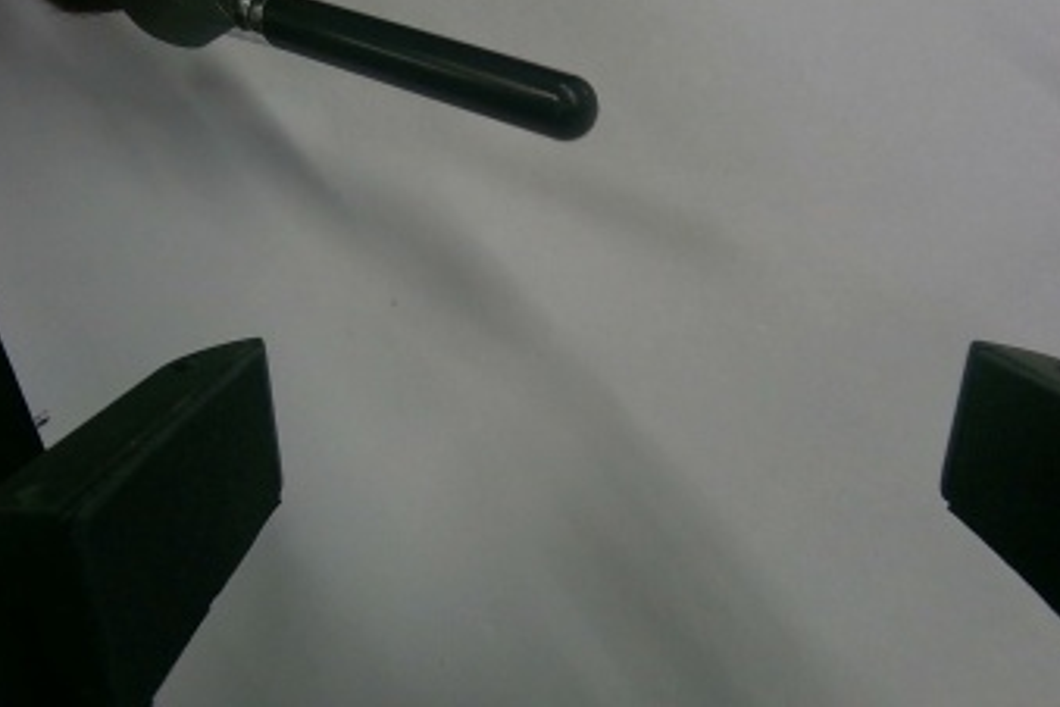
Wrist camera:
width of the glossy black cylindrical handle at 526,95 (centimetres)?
1.1 cm

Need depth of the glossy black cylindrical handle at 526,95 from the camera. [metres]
Looks like 0.125 m.

